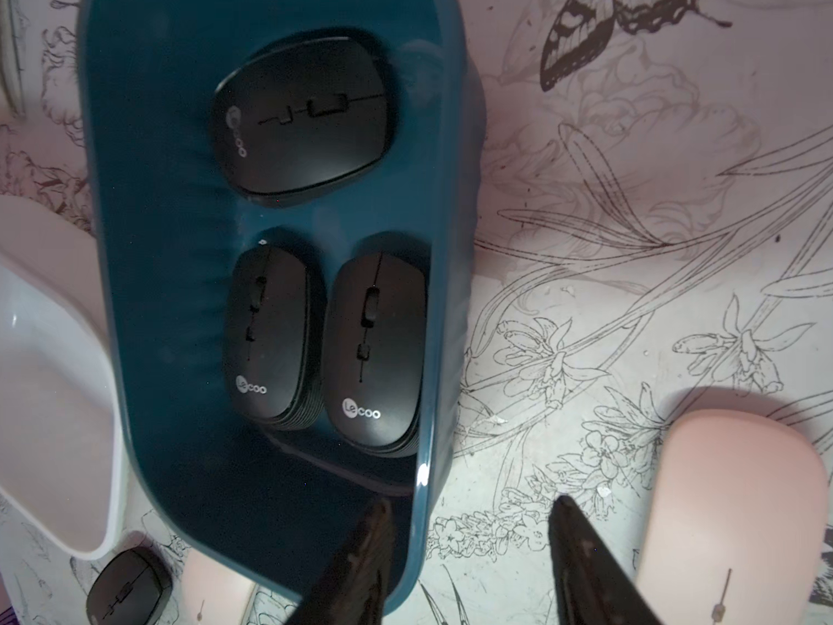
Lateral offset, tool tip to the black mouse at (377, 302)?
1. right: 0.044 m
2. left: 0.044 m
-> 2
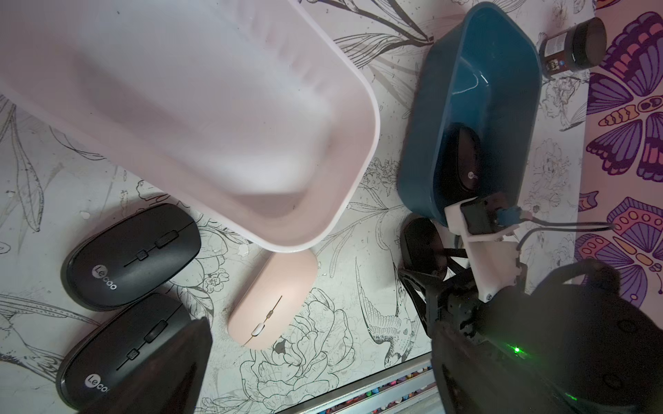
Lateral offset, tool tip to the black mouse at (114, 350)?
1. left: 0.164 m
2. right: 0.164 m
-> 1
